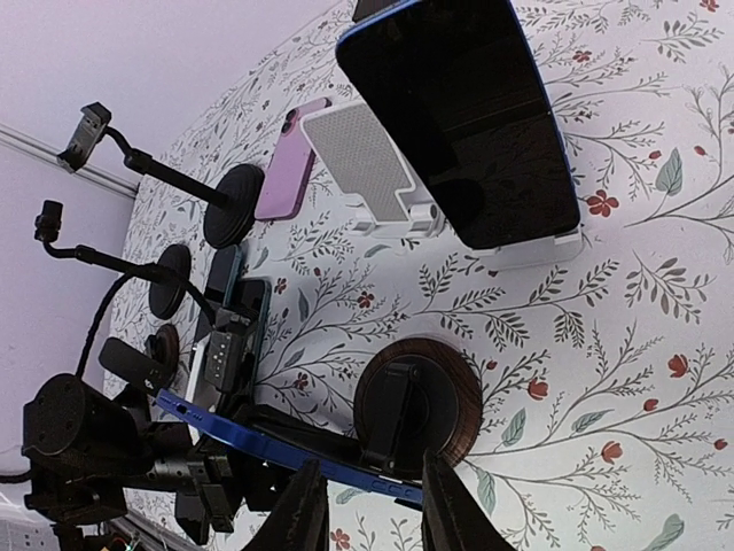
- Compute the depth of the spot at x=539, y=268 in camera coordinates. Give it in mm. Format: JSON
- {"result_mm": 220}
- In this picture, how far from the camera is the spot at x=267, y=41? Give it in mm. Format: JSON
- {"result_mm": 547}
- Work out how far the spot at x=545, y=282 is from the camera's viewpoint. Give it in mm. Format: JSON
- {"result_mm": 215}
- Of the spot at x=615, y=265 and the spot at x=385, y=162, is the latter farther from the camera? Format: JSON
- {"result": true}
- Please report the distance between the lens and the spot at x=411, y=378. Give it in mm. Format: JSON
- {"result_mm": 218}
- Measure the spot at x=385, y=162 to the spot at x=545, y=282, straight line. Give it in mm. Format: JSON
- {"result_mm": 121}
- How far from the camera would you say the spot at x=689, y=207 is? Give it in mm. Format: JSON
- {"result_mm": 169}
